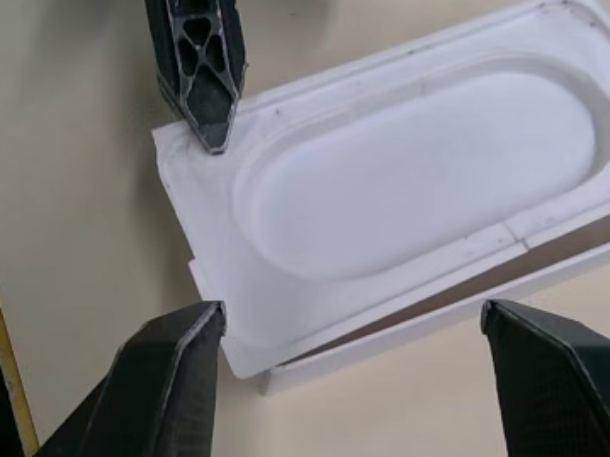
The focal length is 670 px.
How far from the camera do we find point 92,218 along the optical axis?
0.865ft

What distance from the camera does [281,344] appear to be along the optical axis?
0.674 feet

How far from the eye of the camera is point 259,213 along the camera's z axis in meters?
0.230

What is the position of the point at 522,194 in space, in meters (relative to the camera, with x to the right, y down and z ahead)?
(0.075, -0.012, 0.232)

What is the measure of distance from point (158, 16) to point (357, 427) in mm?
149

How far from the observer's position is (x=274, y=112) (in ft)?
0.805

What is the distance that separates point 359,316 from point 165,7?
11.6 cm

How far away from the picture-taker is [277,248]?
0.733 ft

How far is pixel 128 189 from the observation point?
0.270 meters

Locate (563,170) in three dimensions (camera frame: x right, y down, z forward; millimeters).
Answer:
(91, -20, 238)

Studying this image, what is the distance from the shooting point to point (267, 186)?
0.236 metres

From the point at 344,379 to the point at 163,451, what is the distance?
0.564 feet

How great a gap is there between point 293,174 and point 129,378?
17.1 cm

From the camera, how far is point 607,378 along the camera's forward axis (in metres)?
0.069

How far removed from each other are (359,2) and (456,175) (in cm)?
14.0

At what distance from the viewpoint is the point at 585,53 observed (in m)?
0.259

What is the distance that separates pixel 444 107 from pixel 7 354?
0.180 metres

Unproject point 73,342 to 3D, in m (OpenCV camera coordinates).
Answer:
(-0.081, 0.040, 0.236)
